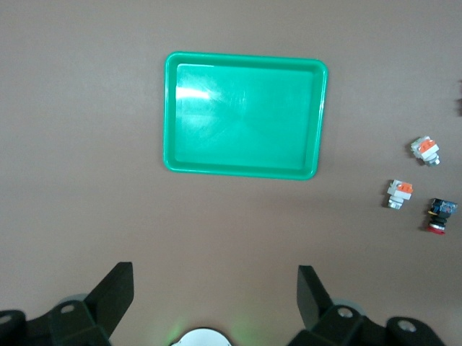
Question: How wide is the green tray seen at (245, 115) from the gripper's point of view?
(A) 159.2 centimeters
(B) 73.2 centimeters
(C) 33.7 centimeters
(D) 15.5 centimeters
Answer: (C) 33.7 centimeters

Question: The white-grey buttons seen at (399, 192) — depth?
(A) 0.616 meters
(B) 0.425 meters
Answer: (A) 0.616 meters

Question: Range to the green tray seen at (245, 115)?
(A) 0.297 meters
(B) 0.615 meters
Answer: (B) 0.615 meters

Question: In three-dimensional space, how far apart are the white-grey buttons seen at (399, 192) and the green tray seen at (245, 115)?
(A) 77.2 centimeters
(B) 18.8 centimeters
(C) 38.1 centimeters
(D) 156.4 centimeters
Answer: (C) 38.1 centimeters

